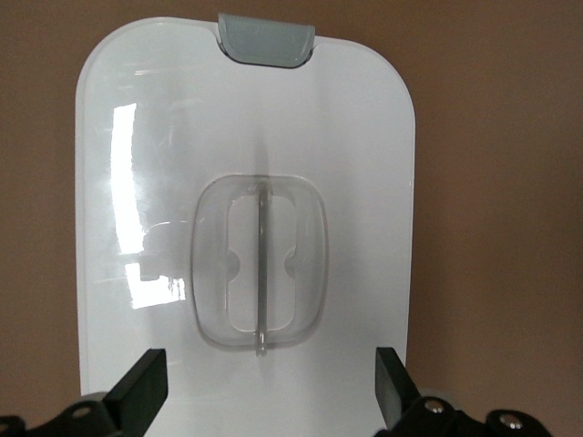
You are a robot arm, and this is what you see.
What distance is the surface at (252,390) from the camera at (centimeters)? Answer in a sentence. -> It's about 25.2cm away.
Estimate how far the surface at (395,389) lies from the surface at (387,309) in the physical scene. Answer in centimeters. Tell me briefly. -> Looks like 16.1cm.
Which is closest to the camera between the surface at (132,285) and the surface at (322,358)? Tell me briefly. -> Should be the surface at (132,285).
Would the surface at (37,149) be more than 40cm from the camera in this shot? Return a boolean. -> false
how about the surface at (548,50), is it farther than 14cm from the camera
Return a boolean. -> true
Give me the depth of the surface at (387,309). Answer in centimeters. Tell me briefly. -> Roughly 27.4cm.
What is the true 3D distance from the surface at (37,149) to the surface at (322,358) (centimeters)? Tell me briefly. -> Looks like 23.7cm.
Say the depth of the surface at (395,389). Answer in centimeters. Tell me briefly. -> Depth: 11.8cm.
